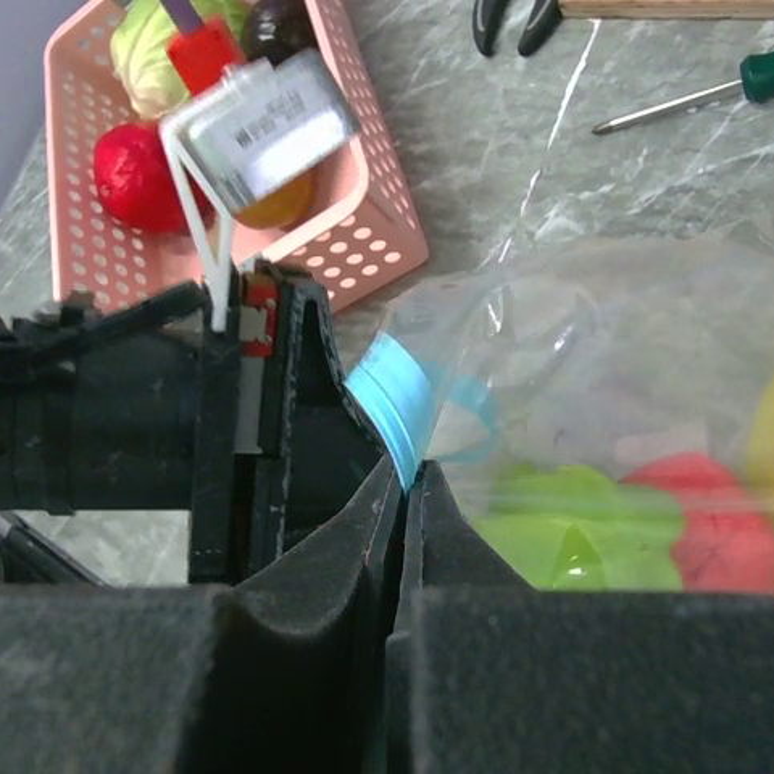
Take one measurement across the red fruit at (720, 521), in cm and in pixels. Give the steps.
Real size ≈ 3.5 cm
Opposite edges: (671, 551), (751, 504)
Size in pixels = √((751 - 671)² + (551 - 504)²) = 93 px
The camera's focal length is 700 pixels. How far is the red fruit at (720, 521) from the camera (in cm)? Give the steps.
Distance = focal length × real size / size in pixels = 700 × 3.5 / 93 = 26.3 cm
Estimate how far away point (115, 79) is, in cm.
51.5
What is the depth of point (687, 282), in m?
0.318
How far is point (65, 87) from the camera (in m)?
0.487
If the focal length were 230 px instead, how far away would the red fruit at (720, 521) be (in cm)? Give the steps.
Distance = focal length × real size / size in pixels = 230 × 3.5 / 93 = 8.7 cm
